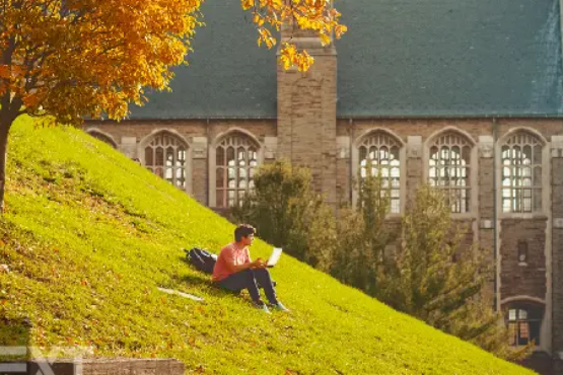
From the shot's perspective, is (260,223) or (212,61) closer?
(260,223)

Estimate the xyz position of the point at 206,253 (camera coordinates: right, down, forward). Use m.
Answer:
(-1.25, 1.11, 20.73)

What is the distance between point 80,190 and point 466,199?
78.7 ft

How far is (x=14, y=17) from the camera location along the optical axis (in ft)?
53.2

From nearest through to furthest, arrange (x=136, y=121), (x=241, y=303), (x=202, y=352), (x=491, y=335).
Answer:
(x=202, y=352) → (x=241, y=303) → (x=491, y=335) → (x=136, y=121)

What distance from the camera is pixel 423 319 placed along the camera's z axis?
1275 inches

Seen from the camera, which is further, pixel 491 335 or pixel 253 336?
pixel 491 335

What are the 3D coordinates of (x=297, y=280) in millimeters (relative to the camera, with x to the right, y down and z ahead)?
(309, 1777, 23887)

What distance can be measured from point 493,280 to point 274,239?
1385 centimetres

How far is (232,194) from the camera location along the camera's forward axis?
146ft

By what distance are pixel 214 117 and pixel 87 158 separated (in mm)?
18247

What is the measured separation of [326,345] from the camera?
18.5m

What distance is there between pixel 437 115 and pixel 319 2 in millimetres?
30261

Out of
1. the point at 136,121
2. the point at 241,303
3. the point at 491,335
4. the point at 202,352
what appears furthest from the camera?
the point at 136,121

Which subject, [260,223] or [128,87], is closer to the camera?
[128,87]

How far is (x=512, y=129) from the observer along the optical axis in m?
44.4

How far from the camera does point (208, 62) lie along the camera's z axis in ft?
149

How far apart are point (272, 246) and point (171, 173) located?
1529 centimetres

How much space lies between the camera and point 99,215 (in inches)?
853

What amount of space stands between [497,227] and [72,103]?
29792mm

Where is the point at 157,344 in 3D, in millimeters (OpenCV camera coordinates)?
(-1522, 1928, 15279)

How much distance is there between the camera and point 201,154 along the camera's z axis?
43780 millimetres

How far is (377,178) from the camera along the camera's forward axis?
1525 inches
